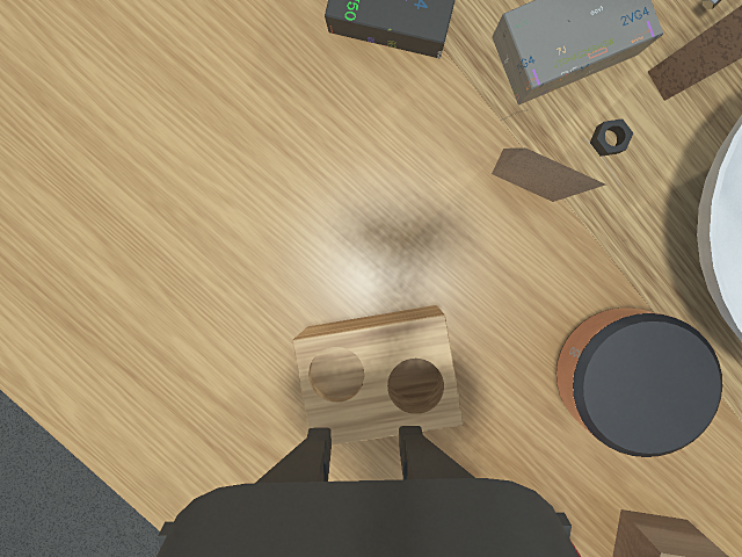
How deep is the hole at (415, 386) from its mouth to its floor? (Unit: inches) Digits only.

1

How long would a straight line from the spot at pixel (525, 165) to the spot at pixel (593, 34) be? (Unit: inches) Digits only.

3

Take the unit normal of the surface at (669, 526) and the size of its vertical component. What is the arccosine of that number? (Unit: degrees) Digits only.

90

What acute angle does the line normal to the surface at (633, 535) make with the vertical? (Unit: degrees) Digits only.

90

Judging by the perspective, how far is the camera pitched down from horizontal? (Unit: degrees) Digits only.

86

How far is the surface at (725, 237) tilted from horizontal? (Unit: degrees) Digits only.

26

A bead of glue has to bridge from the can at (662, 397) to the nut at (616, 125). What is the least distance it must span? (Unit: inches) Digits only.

4

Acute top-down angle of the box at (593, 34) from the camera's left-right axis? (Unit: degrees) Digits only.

22

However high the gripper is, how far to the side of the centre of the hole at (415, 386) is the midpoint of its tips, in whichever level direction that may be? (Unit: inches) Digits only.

1

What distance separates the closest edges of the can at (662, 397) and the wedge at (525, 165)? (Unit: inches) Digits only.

3

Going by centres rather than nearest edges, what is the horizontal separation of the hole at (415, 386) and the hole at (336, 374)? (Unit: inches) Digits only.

2

